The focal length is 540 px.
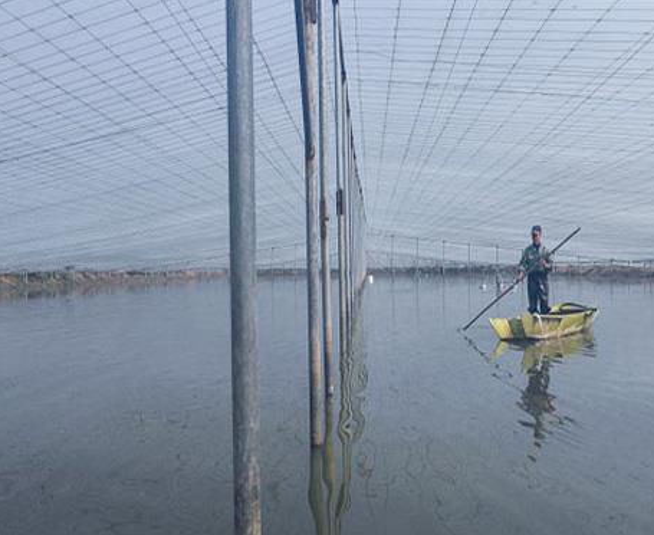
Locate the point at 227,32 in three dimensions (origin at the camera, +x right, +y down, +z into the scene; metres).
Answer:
(-0.29, -0.70, 1.61)

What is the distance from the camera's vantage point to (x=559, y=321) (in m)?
9.19

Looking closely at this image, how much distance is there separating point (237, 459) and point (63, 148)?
411 inches

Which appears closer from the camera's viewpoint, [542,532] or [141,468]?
[542,532]

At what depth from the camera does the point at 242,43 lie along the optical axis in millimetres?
1588

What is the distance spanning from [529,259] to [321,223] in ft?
21.5

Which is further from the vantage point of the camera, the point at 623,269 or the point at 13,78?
the point at 623,269

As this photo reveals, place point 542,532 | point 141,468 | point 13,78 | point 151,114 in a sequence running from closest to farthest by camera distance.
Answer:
point 542,532, point 141,468, point 13,78, point 151,114

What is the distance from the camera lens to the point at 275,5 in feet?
20.2

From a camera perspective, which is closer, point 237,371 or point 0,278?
point 237,371

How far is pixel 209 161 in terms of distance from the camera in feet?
41.1

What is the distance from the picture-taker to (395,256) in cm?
4834

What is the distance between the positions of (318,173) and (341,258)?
2797mm

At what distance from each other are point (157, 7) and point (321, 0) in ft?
6.29

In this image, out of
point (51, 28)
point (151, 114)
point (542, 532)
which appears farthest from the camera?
point (151, 114)

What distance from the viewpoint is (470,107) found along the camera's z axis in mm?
9963

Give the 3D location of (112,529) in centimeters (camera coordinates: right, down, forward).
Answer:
(-107, 131, 278)

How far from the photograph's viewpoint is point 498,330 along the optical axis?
9249 millimetres

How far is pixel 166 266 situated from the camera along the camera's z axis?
37140mm

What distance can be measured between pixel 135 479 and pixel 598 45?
7361mm

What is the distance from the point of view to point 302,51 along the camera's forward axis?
407 centimetres

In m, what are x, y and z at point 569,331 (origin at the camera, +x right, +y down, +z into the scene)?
(4.31, 1.13, 9.62)

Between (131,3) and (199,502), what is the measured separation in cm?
476
